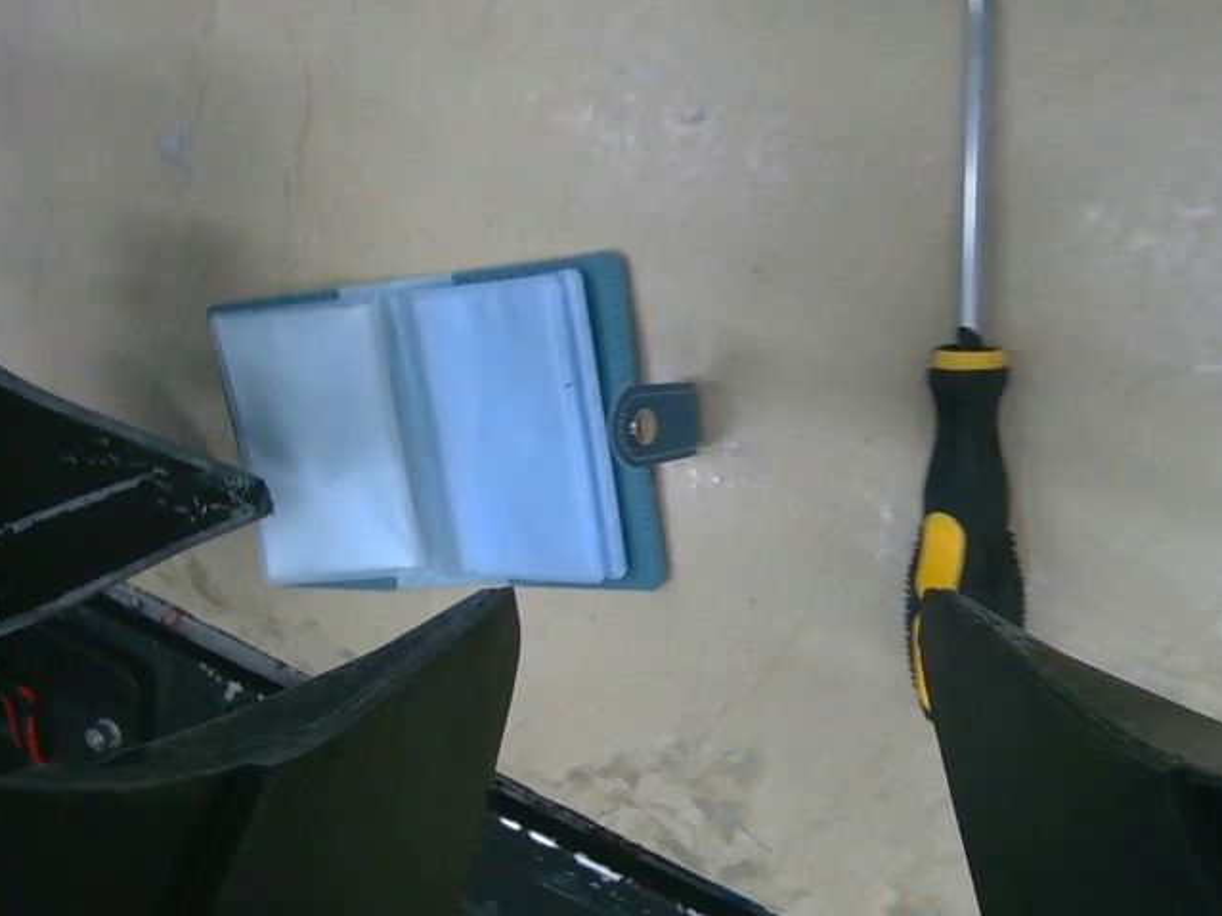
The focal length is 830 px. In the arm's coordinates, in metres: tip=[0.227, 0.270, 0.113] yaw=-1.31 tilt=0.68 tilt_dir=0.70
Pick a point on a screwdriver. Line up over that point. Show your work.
Screwdriver: pixel (962, 563)
Spot straight below the gripper: (831, 494)
Gap right in the image ≈ 0.038 m
Gap up in the image ≈ -0.009 m
Image right, in the arm's axes = (cos(yaw), sin(yaw)) = (cos(-1.31), sin(-1.31)) = (0.258, -0.966)
Image up, in the arm's axes = (-sin(yaw), cos(yaw)) = (0.966, 0.258)
Move = gap right · image right + gap up · image up = 0.038 · (0.258, -0.966) + (-0.009) · (0.966, 0.258) = (0.001, -0.039) m
Target = tip + move = (0.227, 0.270) + (0.001, -0.039) = (0.228, 0.231) m
Length of the move = √(0.001² + (-0.039)²) = 0.039 m
Lined up to begin with (within 0.02 m)? 0.039 ≥ 0.02, so no
